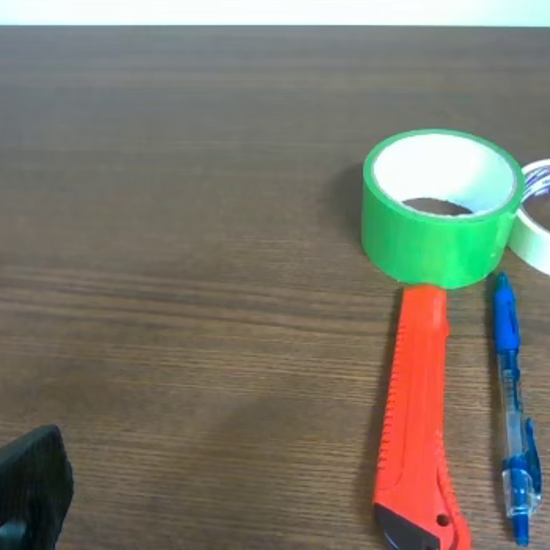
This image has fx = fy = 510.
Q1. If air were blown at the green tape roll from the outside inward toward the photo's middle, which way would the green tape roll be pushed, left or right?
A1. Left.

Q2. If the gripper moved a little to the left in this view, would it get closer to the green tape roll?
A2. No.

